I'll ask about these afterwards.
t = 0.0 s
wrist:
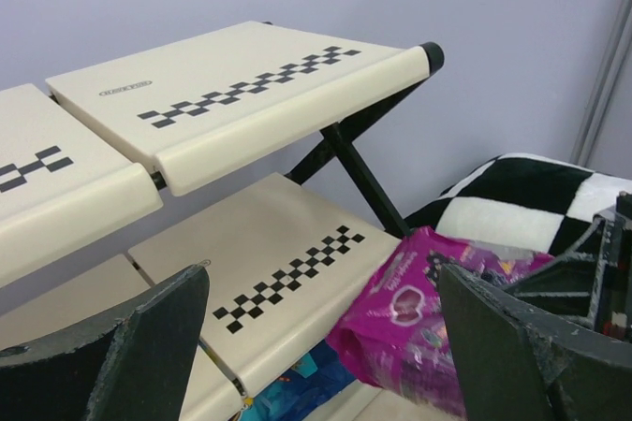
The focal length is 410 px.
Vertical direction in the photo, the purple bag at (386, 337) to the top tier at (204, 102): up.
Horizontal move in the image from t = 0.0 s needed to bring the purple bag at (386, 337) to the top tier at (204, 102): left.
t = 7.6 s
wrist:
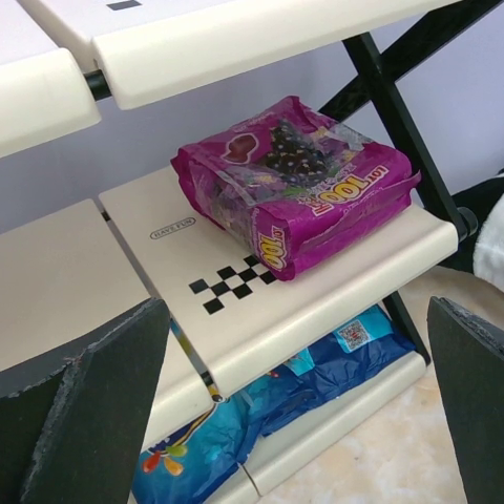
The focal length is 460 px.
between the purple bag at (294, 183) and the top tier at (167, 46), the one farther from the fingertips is the purple bag.
